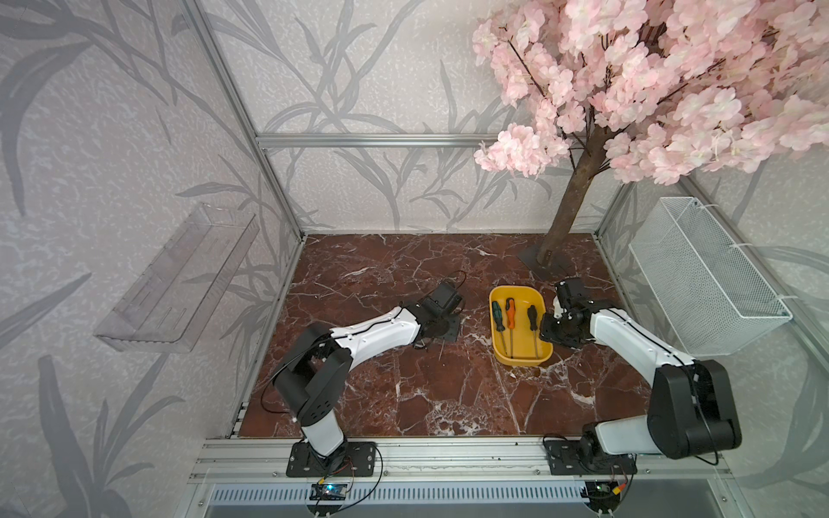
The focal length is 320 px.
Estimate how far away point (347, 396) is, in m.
0.85
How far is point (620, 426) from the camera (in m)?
0.58
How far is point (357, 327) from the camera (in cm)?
53.4
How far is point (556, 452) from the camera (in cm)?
75.3
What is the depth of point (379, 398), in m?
0.84
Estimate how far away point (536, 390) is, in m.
0.86
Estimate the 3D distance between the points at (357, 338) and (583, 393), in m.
0.66
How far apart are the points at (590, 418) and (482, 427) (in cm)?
28.1
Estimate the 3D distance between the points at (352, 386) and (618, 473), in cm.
67.5
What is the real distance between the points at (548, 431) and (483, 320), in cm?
33.6
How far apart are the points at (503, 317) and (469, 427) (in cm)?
33.1
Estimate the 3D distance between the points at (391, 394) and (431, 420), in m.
0.12
